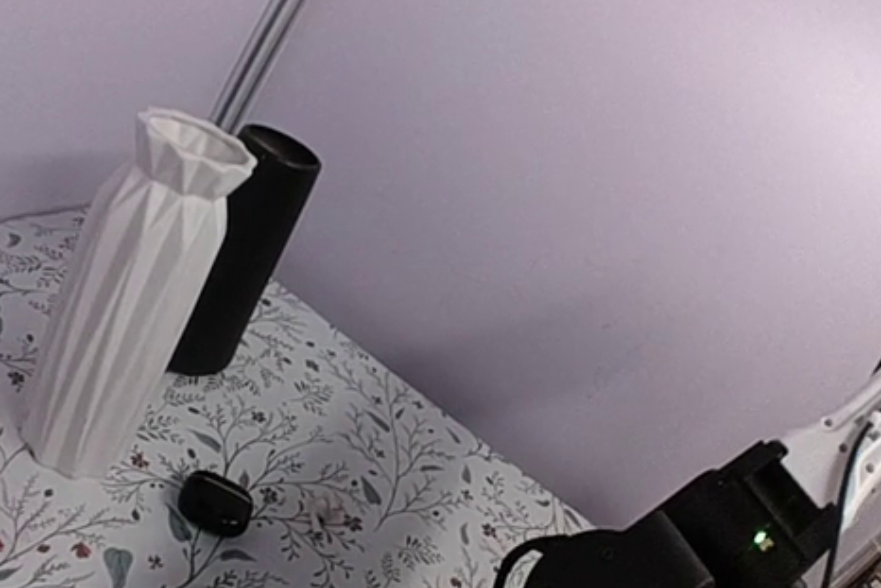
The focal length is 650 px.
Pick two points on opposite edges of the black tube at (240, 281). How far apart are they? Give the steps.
Real size ≈ 21.6 cm
Endpoints: (213, 373), (284, 134)
Size in the image = √((284 - 213)² + (373 - 134)²) = 249 px
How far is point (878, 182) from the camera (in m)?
0.545
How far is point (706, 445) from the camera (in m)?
0.689
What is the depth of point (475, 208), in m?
0.729
